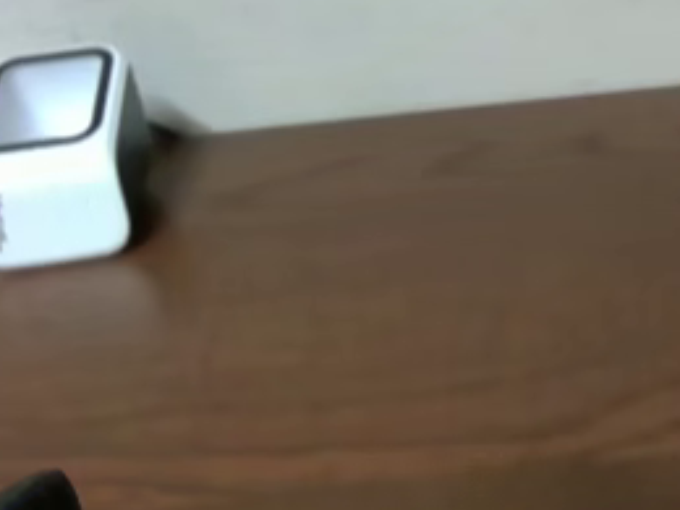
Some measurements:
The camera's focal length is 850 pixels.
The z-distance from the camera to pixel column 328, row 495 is 12.8 inches.
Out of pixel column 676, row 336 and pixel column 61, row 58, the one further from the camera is pixel column 61, row 58.
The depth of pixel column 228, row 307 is 17.6 inches.
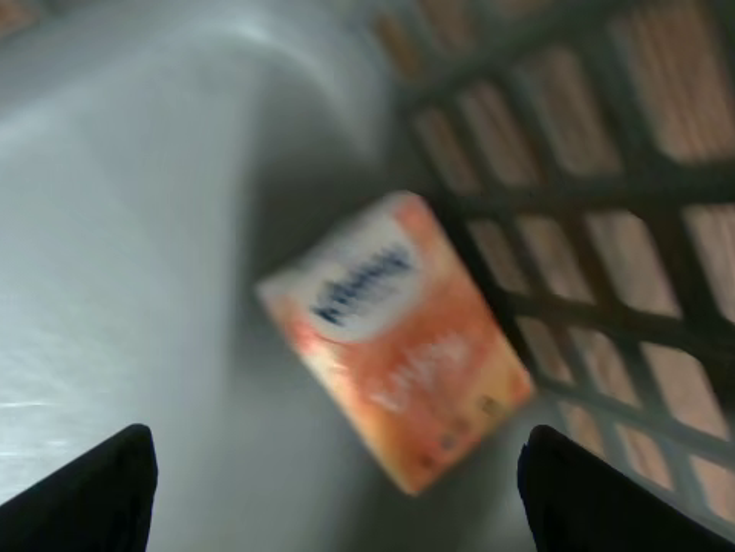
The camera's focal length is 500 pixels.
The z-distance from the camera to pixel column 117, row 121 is 5.3 inches.
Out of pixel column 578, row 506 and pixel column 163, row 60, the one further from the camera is pixel column 163, row 60.
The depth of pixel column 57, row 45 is 4.6 inches.
